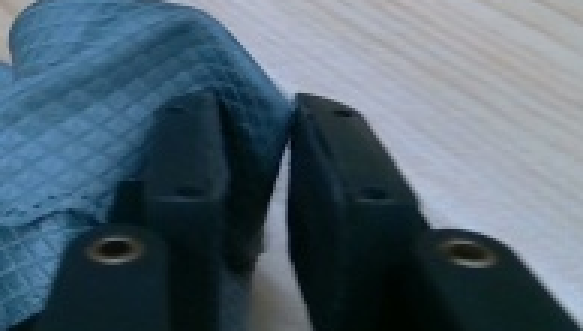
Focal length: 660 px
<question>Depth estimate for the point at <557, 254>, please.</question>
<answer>5.5 in</answer>
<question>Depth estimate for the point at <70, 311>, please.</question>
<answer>2.4 in</answer>
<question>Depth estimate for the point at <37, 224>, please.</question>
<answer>4.0 in</answer>
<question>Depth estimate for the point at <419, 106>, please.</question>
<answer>6.0 in</answer>
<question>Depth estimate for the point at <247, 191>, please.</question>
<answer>4.3 in</answer>
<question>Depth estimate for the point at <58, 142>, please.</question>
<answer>4.0 in</answer>
